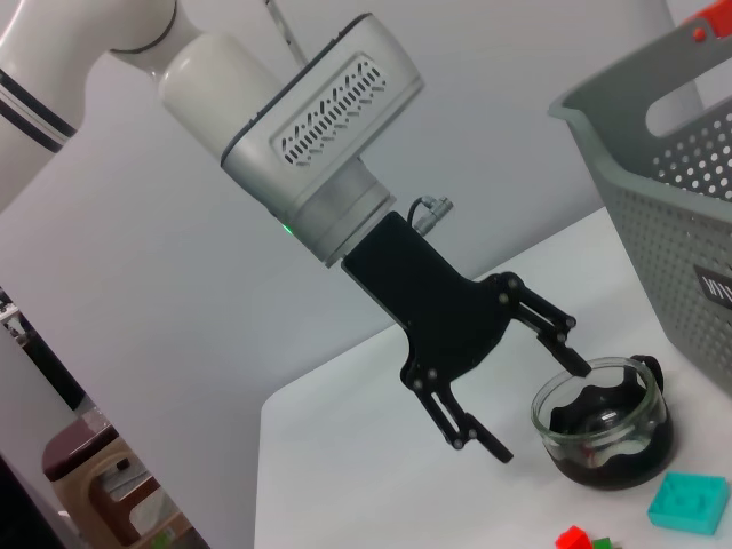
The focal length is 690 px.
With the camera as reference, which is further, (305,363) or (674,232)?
(305,363)

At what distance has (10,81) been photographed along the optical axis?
368 millimetres

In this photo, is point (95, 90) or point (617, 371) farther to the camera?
point (95, 90)

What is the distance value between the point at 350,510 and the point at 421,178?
35.4 cm

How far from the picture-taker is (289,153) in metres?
0.365

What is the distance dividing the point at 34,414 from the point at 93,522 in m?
0.911

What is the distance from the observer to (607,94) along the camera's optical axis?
0.469 metres

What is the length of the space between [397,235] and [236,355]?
43.2 cm

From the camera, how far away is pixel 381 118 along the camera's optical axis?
14.58 inches

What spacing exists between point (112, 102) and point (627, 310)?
1.654 ft

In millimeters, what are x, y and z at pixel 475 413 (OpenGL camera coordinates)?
(80, -106, -546)

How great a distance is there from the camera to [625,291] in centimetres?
58.9

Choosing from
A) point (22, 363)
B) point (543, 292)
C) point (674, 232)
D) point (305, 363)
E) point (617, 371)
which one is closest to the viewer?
point (674, 232)

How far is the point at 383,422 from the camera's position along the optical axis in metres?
0.606

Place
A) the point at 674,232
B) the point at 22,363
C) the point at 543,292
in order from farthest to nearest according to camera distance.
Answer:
the point at 22,363, the point at 543,292, the point at 674,232

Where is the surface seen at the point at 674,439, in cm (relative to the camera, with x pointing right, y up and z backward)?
(18.0, -9.6, -41.8)

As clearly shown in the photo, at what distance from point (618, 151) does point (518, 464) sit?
8.88 inches

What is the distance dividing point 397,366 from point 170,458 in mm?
309

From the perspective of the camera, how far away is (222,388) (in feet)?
2.573

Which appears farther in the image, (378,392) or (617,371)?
(378,392)

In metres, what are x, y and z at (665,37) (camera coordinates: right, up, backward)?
(0.193, 0.160, -0.462)

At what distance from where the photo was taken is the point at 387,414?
61.5cm

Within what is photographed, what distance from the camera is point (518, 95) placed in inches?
28.20
